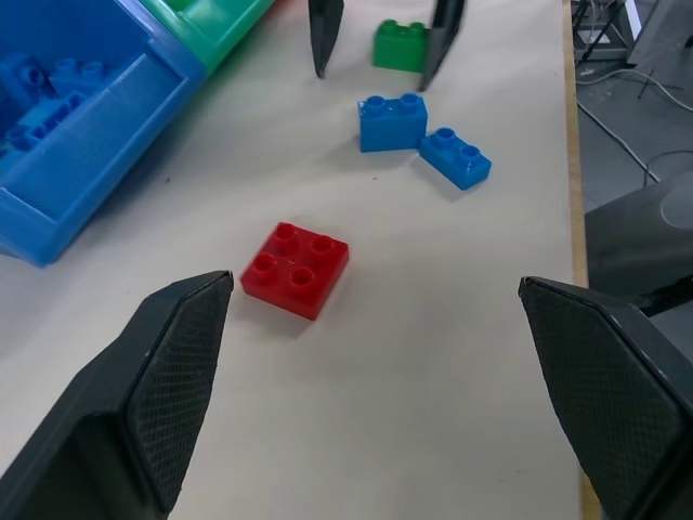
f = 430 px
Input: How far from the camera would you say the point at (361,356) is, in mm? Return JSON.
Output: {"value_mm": 145}
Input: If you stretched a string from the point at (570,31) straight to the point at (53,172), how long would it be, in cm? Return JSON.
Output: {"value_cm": 30.1}
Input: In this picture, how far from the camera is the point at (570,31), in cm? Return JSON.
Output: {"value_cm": 27.3}
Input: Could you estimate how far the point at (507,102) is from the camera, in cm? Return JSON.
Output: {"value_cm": 23.2}
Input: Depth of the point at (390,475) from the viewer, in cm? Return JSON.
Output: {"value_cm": 12.2}
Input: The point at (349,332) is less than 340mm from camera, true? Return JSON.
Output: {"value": true}
